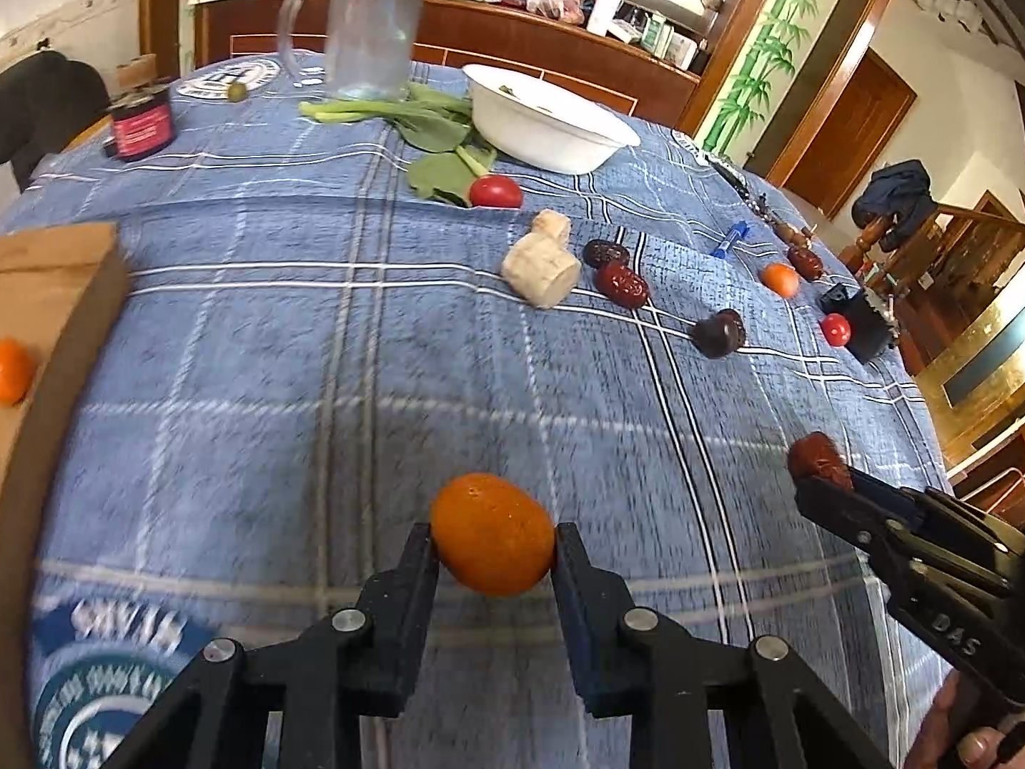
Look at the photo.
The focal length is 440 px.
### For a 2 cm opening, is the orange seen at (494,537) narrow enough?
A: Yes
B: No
B

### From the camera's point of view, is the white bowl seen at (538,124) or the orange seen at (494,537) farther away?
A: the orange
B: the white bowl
B

